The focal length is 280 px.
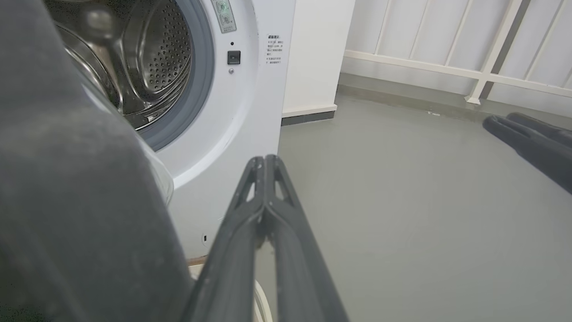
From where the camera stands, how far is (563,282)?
29.46 inches

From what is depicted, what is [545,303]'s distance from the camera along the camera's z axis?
0.694 m

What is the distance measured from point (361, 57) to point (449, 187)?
1.020 meters

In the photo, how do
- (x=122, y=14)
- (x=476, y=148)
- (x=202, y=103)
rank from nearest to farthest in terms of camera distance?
(x=202, y=103) < (x=122, y=14) < (x=476, y=148)

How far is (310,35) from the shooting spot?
113.4cm

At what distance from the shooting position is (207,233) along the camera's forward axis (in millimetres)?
616

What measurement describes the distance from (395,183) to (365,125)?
44.5 centimetres

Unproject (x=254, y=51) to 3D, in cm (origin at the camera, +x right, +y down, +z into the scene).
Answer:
(-5.2, -18.1, 45.4)

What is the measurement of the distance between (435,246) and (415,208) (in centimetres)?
15.4

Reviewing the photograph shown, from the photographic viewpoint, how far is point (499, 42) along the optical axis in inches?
58.65

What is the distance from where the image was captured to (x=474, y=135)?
142.1cm

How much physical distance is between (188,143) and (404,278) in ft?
1.992

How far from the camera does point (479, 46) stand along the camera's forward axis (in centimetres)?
156.0

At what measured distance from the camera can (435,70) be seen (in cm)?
167.4

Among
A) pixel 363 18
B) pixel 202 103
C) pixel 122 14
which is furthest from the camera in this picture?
pixel 363 18

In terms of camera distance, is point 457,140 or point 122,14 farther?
point 457,140

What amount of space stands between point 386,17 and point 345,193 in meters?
1.220

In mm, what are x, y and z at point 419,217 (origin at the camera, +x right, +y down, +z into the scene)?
(416, 176, 906)

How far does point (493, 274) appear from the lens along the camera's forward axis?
2.470 feet

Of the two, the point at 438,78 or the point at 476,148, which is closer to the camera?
the point at 476,148

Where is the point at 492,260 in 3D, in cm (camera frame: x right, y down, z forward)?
(56.4, 27.1, 79.3)

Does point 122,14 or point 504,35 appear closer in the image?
point 122,14

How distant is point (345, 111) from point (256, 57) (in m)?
1.138
